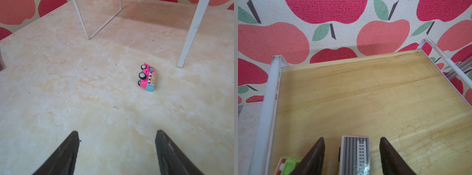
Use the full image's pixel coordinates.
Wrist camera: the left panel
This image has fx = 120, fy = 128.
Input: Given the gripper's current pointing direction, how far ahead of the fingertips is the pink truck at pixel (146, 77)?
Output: 14.3 cm
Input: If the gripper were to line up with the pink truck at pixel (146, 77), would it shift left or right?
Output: right
